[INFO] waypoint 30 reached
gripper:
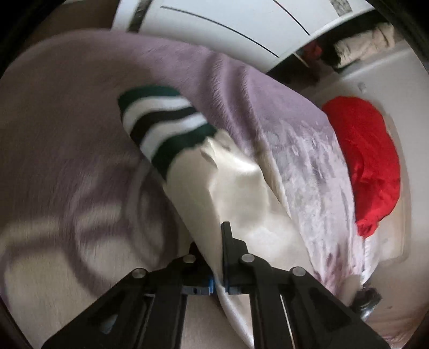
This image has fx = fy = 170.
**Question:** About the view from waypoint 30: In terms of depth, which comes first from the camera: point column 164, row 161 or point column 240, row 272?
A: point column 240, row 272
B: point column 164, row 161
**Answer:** A

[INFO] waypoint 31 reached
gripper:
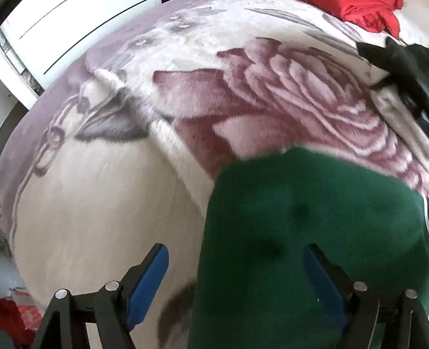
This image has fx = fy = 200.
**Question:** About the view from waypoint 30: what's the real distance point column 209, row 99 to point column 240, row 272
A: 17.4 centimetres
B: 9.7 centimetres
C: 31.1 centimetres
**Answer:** A

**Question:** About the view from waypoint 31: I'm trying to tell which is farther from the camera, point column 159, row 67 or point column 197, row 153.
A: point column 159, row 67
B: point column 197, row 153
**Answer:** A

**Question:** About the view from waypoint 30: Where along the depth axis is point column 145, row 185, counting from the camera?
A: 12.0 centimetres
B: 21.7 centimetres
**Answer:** A

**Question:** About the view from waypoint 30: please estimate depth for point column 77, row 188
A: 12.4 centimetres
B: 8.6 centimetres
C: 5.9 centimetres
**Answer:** B

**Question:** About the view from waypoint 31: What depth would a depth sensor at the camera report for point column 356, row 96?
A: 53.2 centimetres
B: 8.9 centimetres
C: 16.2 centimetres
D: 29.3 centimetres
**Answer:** D

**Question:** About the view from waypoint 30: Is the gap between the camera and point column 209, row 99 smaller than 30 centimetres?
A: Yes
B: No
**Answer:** A

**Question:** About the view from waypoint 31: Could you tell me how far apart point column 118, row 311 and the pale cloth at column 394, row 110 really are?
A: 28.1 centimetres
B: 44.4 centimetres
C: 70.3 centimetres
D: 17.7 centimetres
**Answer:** B

